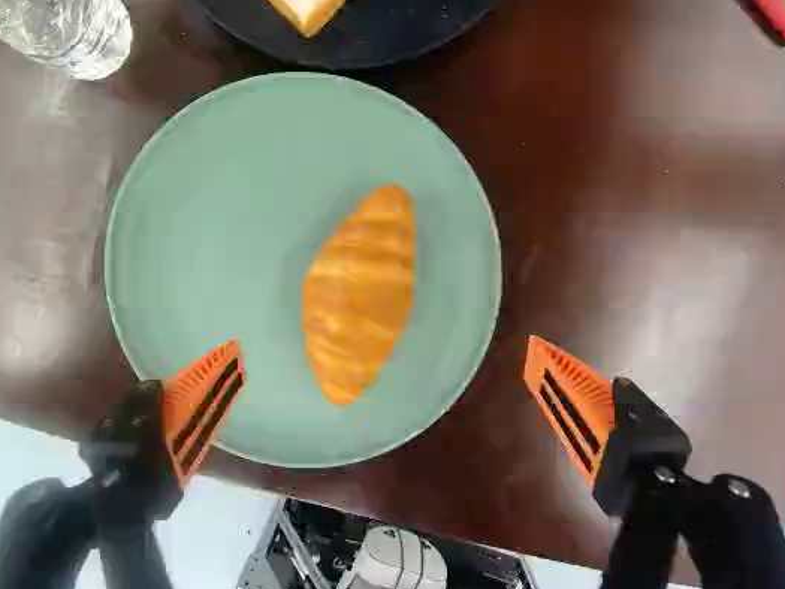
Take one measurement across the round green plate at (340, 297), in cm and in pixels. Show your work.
Real size ≈ 25.5 cm
Edges: (155, 136), (457, 398)
Size in the image = √((457 − 155)² + (398 − 136)²) = 400 px
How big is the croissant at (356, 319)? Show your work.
Real size ≈ 12.4 cm
Edges: (353, 402), (361, 201)
Size in the image = √((361 − 353)² + (402 − 201)²) = 201 px
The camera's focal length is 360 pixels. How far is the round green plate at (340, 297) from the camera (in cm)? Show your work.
Depth = focal length × real size ÷ size in the image = 360 × 25.5 ÷ 400 = 22.9 cm
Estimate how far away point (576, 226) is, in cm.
24.2
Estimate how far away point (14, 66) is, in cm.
23.3
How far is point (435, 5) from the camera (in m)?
0.222
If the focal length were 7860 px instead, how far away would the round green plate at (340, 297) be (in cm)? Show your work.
Depth = focal length × real size ÷ size in the image = 7860 × 25.5 ÷ 400 = 501.1 cm
